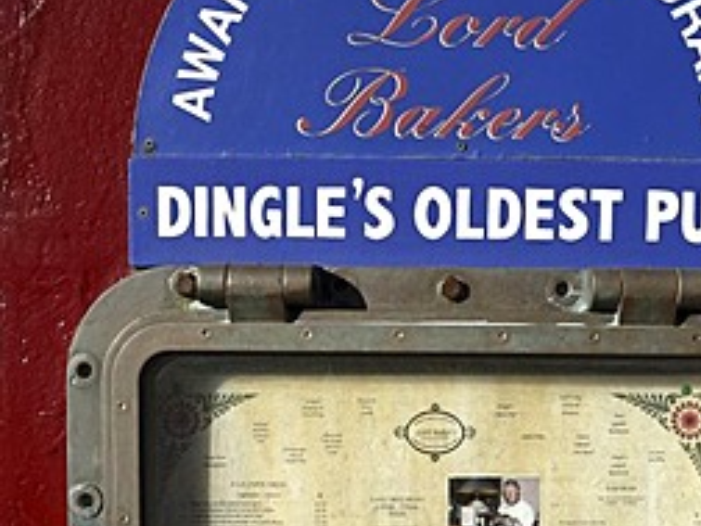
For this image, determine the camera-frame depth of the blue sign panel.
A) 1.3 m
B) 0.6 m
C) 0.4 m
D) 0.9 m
A
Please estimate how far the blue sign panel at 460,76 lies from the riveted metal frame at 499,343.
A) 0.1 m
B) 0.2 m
B
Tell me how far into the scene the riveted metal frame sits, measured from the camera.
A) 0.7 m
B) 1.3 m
B
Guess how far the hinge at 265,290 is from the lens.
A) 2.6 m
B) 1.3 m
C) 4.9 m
B
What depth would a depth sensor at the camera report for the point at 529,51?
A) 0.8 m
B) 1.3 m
B
